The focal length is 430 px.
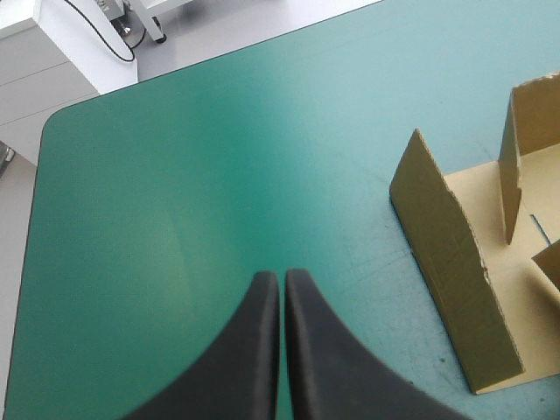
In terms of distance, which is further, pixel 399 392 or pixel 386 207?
pixel 386 207

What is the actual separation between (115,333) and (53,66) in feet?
3.72

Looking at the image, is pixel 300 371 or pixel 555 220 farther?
pixel 555 220

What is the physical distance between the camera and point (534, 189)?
15.15 inches

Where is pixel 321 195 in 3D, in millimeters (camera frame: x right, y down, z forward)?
(46, 7, 439)

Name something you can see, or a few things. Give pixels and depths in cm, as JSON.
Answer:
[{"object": "box", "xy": [534, 122], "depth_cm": 36.3}]

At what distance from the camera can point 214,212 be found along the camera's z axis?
462 millimetres

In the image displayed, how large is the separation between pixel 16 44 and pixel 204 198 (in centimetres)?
105.8

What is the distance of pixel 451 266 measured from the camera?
0.33 meters

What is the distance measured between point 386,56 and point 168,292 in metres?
0.36

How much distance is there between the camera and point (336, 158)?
0.46 meters

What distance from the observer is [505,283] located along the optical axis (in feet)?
1.16

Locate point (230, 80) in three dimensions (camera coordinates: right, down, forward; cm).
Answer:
(-5.9, -13.9, 56.0)

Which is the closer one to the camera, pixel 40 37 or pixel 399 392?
pixel 399 392

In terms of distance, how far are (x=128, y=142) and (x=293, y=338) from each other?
0.51 m

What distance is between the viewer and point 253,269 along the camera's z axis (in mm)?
417

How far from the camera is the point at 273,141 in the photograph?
1.613 ft

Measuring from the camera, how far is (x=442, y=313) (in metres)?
0.35
